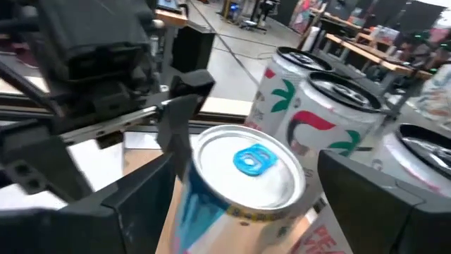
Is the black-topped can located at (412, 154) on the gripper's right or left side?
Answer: right
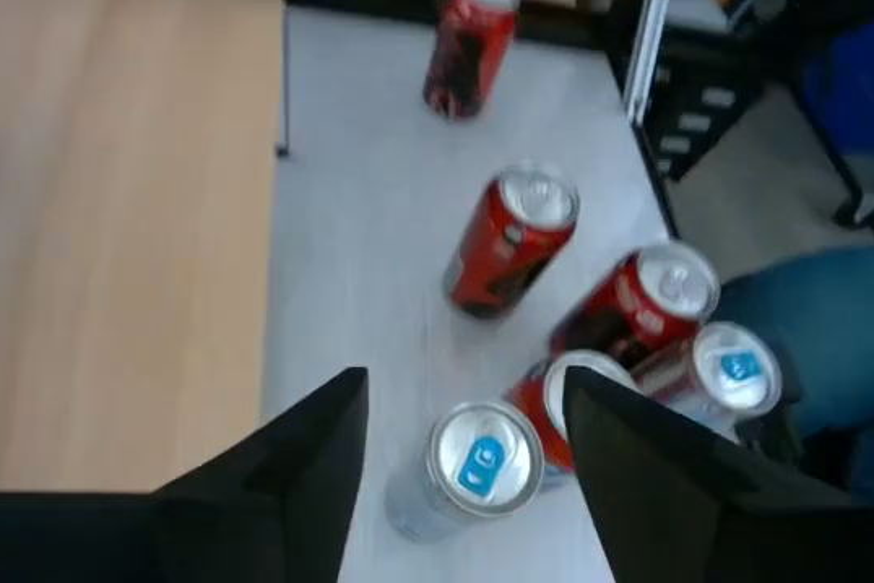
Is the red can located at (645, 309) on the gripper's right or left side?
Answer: right
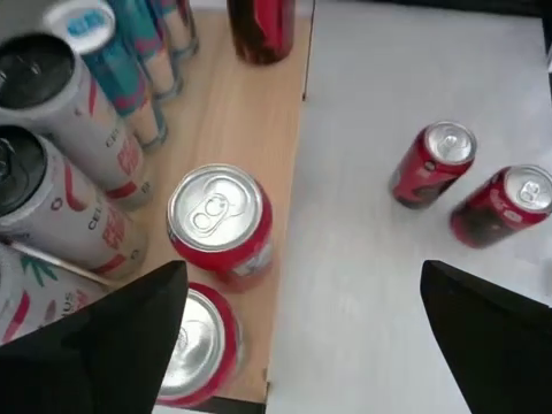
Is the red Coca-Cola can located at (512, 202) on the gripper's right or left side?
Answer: right
